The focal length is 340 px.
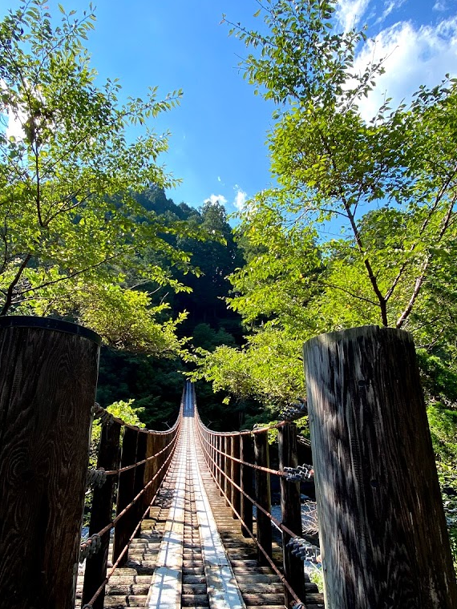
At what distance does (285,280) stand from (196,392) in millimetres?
22665

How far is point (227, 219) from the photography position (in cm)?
388

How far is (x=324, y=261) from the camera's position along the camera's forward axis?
3748 mm

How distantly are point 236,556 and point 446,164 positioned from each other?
13.8ft

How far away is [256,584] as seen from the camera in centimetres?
174

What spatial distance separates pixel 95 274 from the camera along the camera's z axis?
13.0ft

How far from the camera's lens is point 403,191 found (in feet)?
11.7

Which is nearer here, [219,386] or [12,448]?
[12,448]

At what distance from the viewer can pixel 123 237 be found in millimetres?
4137

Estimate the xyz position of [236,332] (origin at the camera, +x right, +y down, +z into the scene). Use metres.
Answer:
(0.68, 2.96, 32.93)

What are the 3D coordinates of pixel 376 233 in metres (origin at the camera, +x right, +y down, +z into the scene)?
(1.47, -0.67, 3.54)

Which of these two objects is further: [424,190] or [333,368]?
[424,190]

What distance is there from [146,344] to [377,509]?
10.0 meters

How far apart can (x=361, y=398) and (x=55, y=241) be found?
3.95 metres

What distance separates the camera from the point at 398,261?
11.4ft

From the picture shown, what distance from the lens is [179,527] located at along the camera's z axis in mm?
2734

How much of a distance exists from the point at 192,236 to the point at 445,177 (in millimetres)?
2759

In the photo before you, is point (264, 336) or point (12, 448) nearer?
point (12, 448)

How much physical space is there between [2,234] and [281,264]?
2952 mm

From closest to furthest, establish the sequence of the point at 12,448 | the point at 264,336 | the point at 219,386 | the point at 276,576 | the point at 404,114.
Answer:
the point at 12,448, the point at 276,576, the point at 404,114, the point at 264,336, the point at 219,386

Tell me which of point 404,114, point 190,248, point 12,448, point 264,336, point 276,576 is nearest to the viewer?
point 12,448

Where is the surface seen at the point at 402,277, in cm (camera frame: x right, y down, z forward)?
(197, -27, 397)

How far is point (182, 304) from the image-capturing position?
129 ft
